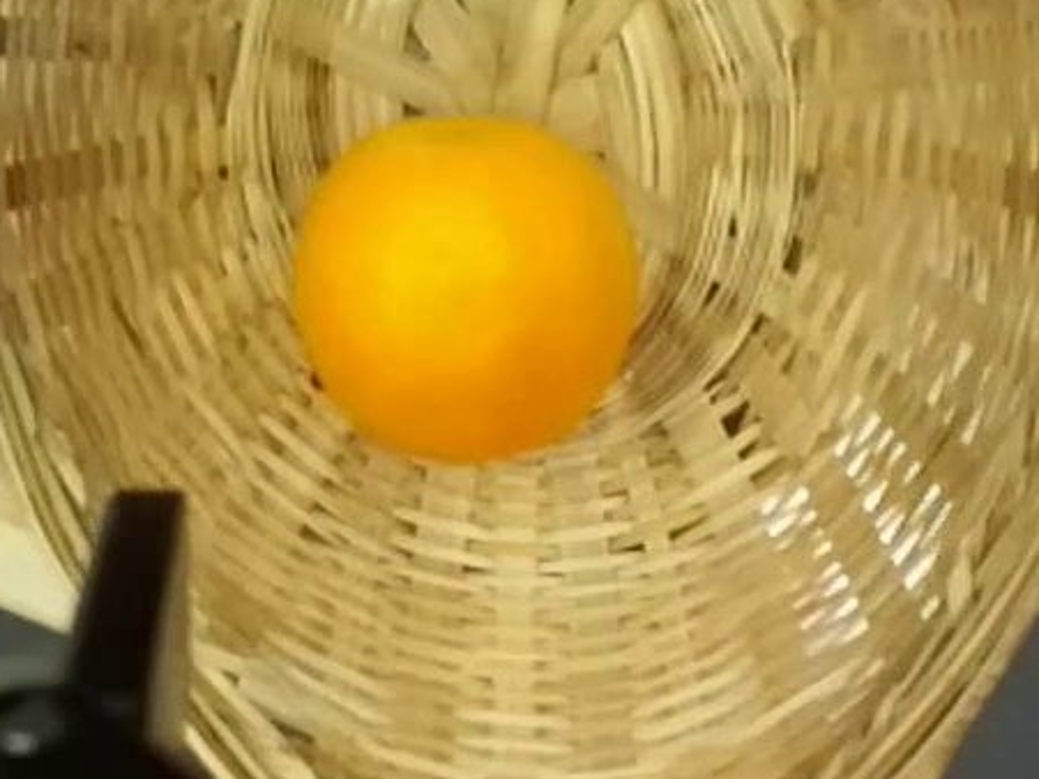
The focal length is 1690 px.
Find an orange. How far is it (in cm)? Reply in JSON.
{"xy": [468, 293], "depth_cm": 25.0}
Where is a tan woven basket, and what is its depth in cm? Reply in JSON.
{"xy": [528, 639], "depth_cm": 29.7}
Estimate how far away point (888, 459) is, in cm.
27.3
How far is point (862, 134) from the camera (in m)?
0.27
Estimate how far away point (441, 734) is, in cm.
28.9
